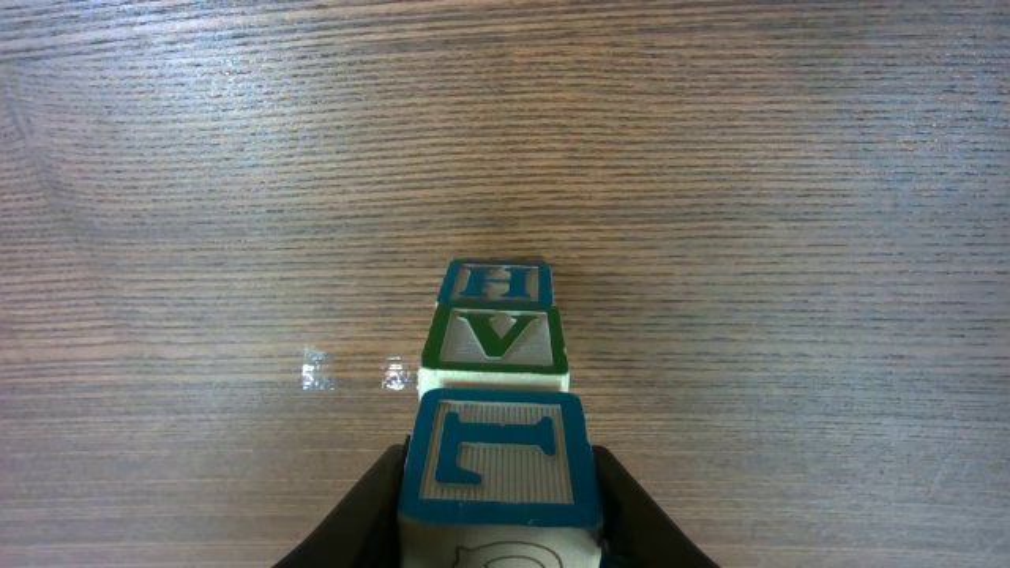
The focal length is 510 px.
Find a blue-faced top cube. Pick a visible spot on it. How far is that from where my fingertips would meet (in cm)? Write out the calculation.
Where the fingertips would meet: pixel (499, 470), depth ≈ 9.5 cm
Blue-faced top cube: pixel (510, 283), depth ≈ 13.4 cm
Forward = object depth - fingertip depth = 13.4 - 9.5 = 3.9 cm
Right of the fingertips ≈ 0.3 cm
Down from the fingertips ≈ -3.5 cm
Total distance = √(forward² + right² + down²) = √(3.9² + 0.3² + (-3.5)²) = 5.2 cm
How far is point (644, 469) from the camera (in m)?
0.187
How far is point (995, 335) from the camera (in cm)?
16.2
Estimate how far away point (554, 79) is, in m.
0.133
